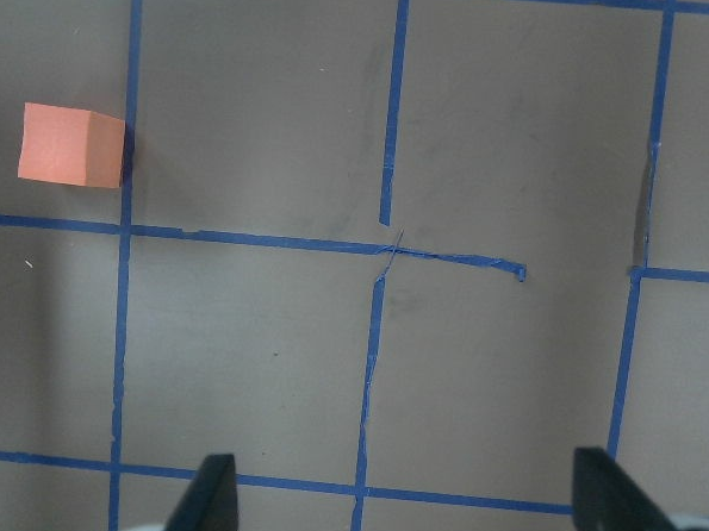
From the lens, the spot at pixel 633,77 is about 49.4 centimetres away.
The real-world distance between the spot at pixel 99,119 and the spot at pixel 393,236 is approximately 27.7 centimetres.
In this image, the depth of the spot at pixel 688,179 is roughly 50.0 centimetres.
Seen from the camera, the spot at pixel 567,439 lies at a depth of 52.8 centimetres.
